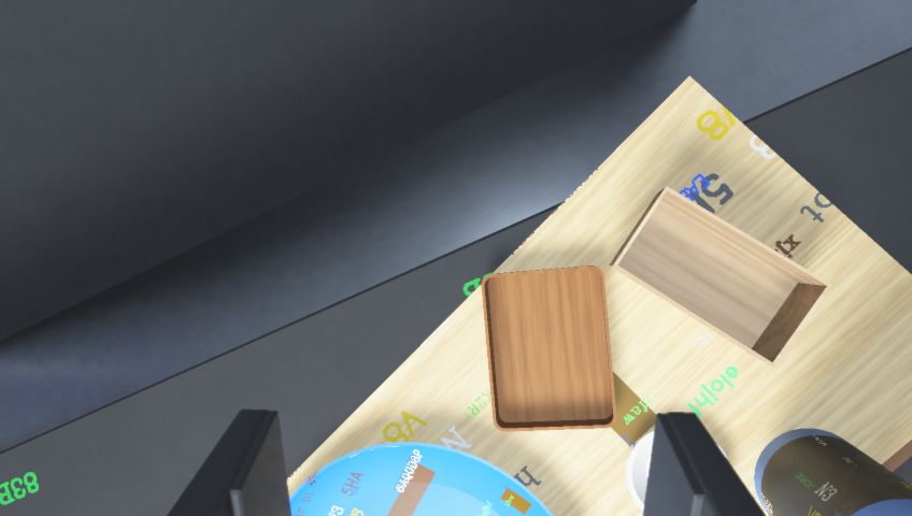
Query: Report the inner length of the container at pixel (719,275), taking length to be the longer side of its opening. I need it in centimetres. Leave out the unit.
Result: 9.2
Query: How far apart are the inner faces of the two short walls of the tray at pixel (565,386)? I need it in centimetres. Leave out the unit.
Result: 9.2
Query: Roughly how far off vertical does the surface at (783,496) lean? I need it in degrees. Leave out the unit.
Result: 0
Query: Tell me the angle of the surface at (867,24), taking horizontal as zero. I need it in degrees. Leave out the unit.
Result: 0
